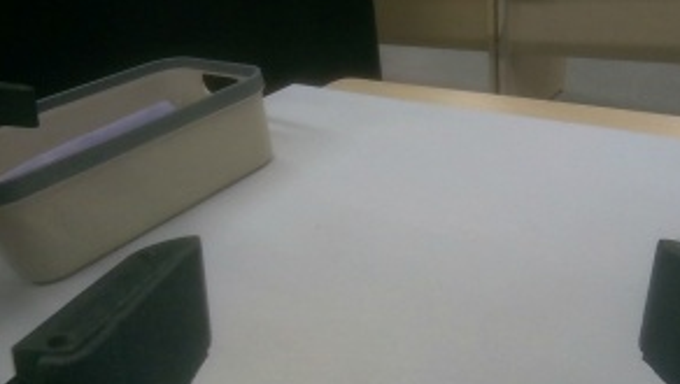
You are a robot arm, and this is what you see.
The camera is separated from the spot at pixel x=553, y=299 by 28.6 centimeters.
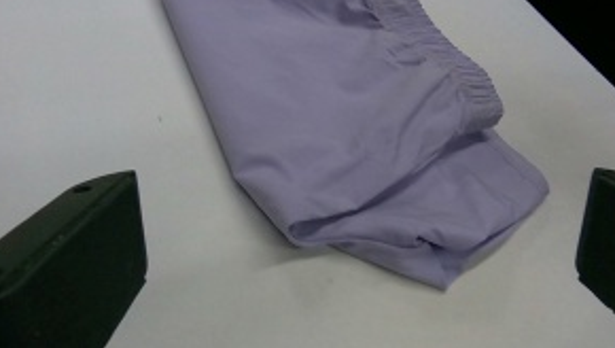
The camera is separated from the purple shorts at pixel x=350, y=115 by 27.6 centimeters.
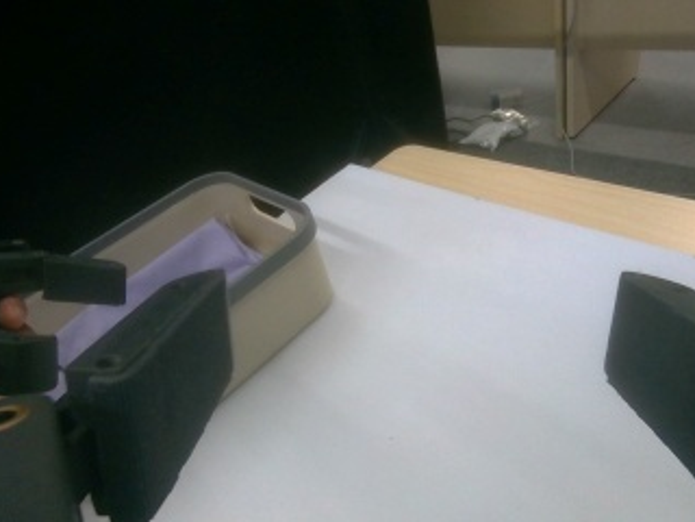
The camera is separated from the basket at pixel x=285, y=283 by 37.3 centimeters.
